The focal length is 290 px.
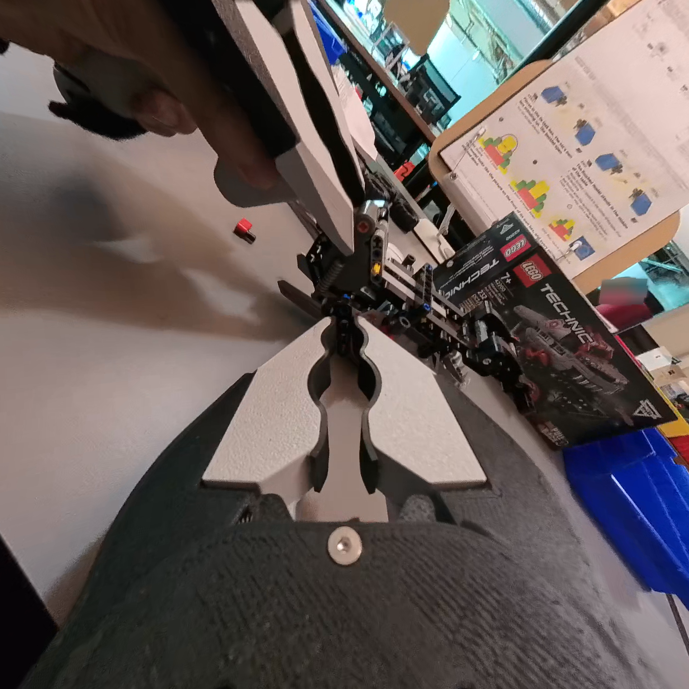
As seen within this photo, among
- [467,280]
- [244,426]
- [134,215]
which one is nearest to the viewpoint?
[244,426]

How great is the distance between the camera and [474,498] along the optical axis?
0.198 ft

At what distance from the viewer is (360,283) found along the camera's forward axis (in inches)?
6.98

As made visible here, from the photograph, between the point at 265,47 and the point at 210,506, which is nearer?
the point at 210,506

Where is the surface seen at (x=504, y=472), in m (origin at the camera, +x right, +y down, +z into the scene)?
(0.036, 0.029, 0.065)

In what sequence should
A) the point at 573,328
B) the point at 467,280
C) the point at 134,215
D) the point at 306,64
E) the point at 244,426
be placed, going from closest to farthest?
the point at 244,426, the point at 306,64, the point at 134,215, the point at 573,328, the point at 467,280

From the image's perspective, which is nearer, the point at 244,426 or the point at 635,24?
the point at 244,426

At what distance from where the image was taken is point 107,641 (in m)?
0.040

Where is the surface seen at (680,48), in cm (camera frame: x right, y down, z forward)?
(49.0, -43.1, 42.1)

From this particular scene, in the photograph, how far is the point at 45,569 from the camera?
86 mm

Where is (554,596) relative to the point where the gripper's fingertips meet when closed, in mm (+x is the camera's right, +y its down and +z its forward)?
(32, 53, -109)

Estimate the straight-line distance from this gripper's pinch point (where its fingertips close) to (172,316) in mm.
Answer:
91

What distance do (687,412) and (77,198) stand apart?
2.778 m

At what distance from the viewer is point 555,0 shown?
4.406 metres

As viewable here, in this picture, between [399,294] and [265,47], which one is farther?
[399,294]

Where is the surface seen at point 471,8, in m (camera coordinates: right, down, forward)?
(2.016, -5.347, 4.595)

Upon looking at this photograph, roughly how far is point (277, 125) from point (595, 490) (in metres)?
0.522

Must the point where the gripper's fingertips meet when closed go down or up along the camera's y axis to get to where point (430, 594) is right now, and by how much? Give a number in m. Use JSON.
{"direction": "down", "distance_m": 0.053}

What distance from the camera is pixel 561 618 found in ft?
0.138

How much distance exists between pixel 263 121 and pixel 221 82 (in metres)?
0.020

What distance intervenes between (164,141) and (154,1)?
0.156m

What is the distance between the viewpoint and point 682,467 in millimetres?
515

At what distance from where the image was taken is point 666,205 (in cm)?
42.0

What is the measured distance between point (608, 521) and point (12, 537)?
569 millimetres

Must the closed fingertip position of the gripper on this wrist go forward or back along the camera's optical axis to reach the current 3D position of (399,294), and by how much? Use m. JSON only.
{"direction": "forward", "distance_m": 0.028}

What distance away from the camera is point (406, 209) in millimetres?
515

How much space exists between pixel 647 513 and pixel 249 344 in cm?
68.8
